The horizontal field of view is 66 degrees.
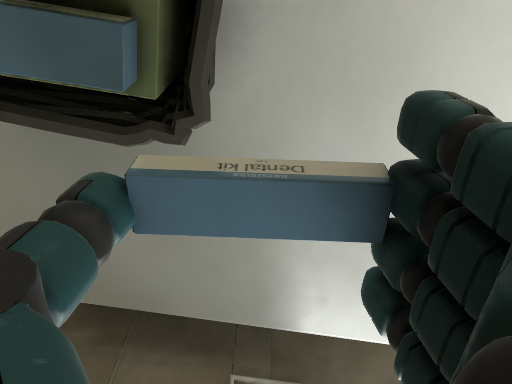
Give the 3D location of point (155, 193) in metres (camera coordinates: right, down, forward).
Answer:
(-0.041, 0.001, 0.161)

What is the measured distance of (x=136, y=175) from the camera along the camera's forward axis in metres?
0.158

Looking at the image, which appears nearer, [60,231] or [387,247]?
[60,231]

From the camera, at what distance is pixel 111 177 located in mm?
165

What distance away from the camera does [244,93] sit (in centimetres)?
31.5

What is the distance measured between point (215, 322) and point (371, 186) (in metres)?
0.495

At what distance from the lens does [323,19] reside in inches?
11.27

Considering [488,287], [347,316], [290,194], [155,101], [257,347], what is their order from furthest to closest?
[257,347] > [347,316] > [155,101] > [290,194] > [488,287]

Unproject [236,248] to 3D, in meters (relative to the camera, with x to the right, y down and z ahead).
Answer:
(-0.019, 0.056, 0.392)

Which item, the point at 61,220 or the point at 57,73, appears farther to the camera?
the point at 57,73

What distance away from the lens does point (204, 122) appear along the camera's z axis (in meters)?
0.218

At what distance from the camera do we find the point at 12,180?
363 millimetres

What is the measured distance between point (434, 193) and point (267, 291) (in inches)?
11.86

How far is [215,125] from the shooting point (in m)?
0.329

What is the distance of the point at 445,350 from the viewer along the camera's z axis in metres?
0.129

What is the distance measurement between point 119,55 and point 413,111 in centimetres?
12.5

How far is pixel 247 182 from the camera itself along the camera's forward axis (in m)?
0.158

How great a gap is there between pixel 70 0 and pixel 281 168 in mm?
125

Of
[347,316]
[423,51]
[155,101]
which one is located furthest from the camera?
[347,316]

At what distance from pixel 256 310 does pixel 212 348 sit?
0.166 metres

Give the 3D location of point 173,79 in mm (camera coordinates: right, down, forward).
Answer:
(-49, -67, 237)

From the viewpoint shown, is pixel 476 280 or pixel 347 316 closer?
pixel 476 280

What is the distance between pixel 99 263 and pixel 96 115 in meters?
0.111
